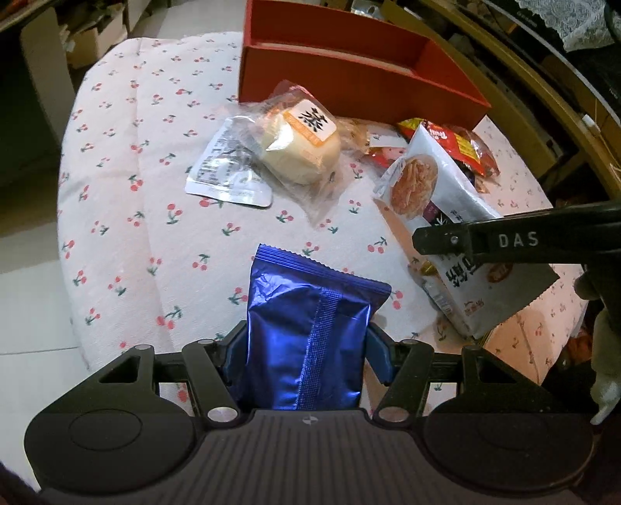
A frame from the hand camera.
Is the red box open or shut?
The red box is open at the top.
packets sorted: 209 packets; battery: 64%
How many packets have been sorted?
209 packets
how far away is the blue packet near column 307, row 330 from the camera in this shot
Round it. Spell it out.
five inches
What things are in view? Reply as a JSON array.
["blue packet", "clear-wrapped bun or cake", "small white and grey packet", "white snack packet", "red and yellow packet", "red box", "cherry-print cloth", "black gripper"]
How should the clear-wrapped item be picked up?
Grip it gently around the sides, since what's inside looks soft and could be squashed.
